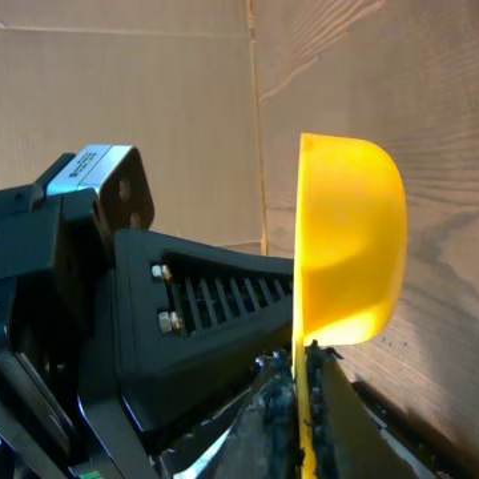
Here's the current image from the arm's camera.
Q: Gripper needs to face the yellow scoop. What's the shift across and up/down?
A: 0.016 m right, 0.035 m up
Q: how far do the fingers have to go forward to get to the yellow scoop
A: 0.026 m
